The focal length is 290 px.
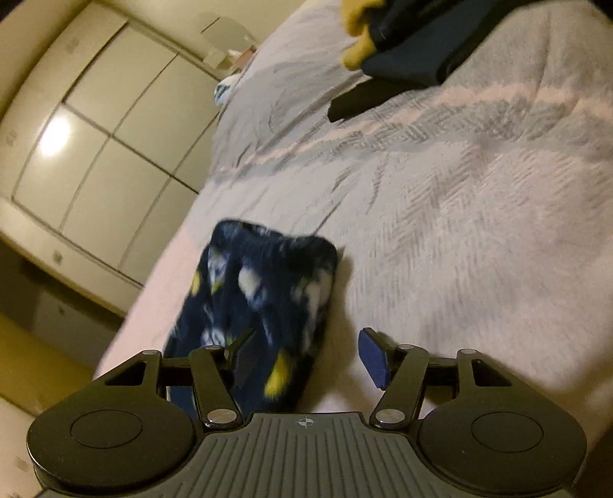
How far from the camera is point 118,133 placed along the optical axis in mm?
1624

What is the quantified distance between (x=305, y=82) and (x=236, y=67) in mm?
1460

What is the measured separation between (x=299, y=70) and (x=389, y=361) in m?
0.705

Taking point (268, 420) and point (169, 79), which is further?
point (169, 79)

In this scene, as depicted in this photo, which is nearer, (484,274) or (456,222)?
(484,274)

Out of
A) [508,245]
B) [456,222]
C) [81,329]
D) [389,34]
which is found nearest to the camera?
[508,245]

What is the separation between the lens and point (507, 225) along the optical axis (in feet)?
0.420

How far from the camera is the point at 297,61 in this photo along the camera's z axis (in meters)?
0.584

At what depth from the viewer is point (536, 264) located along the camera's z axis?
0.349 ft

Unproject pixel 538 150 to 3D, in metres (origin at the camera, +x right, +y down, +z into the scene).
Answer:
(0.141, -0.070, 0.122)

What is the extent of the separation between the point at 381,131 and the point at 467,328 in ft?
0.807

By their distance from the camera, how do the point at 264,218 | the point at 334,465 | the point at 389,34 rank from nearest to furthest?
the point at 334,465 < the point at 389,34 < the point at 264,218

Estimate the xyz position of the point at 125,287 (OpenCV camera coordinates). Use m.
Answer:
(-1.478, 0.186, 1.945)

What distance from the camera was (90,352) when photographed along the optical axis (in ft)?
8.412

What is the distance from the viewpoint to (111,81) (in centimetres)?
145.5

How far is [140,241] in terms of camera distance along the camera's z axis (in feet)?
6.313

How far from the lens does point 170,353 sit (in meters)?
0.319

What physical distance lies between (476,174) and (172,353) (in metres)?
0.366

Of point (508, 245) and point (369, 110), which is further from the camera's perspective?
point (369, 110)

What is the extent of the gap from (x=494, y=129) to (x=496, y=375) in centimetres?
17.4

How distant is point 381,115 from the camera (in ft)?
1.009

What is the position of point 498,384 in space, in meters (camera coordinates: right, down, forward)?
(0.057, 0.036, 0.065)

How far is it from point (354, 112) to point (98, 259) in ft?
7.327
